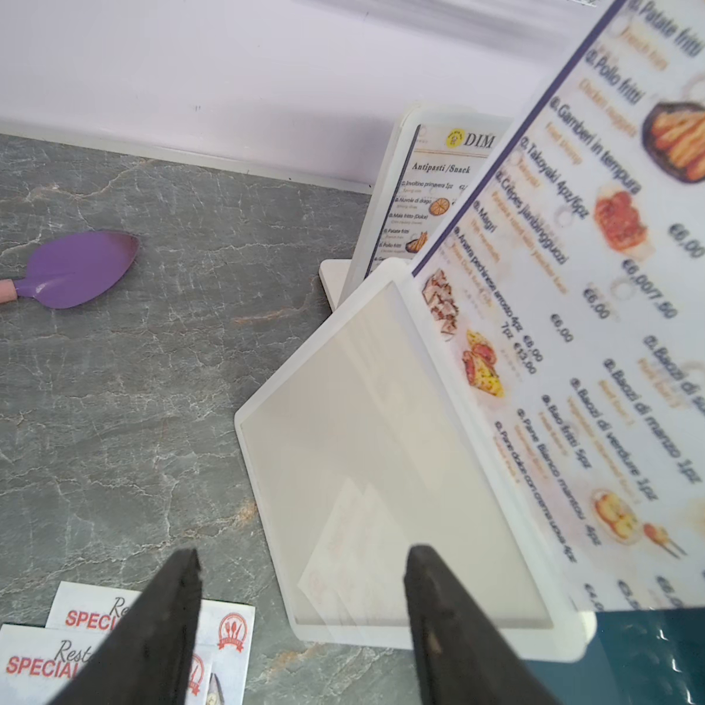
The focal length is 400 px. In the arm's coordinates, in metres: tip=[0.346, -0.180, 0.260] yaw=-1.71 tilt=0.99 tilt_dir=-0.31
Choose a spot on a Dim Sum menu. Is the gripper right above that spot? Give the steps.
Dim Sum menu: at (637, 272)
Going straight down, the gripper lands at: (212, 577)
Error right in the picture ≈ 0.105 m
Error up in the picture ≈ 0.079 m
Picture right, in the arm's axes = (cos(yaw), sin(yaw)) = (cos(-1.71), sin(-1.71)) = (-0.139, -0.990)
Picture up, in the arm's axes = (-sin(yaw), cos(yaw)) = (0.990, -0.139)
Move = error right × picture right + error up × picture up = 0.105 × (-0.139, -0.990) + 0.079 × (0.990, -0.139) = (0.064, -0.115) m
New position = tip + move = (0.346, -0.180) + (0.064, -0.115) = (0.410, -0.295) m
Length of the move = √(0.064² + (-0.115)²) = 0.132 m
Lined up (within 0.02 m)? 0.132 ≥ 0.02, so no
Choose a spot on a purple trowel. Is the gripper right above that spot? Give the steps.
Purple trowel: at (76, 265)
Going straight down, the gripper lands at: (212, 577)
Error right in the picture ≈ -0.152 m
Error up in the picture ≈ 0.243 m
Picture right, in the arm's axes = (cos(yaw), sin(yaw)) = (cos(-1.71), sin(-1.71)) = (-0.139, -0.990)
Picture up, in the arm's axes = (-sin(yaw), cos(yaw)) = (0.990, -0.139)
Move = error right × picture right + error up × picture up = -0.152 × (-0.139, -0.990) + 0.243 × (0.990, -0.139) = (0.262, 0.117) m
New position = tip + move = (0.346, -0.180) + (0.262, 0.117) = (0.608, -0.063) m
Length of the move = √(0.262² + 0.117²) = 0.287 m
Lined up (within 0.02 m)? 0.287 ≥ 0.02, so no
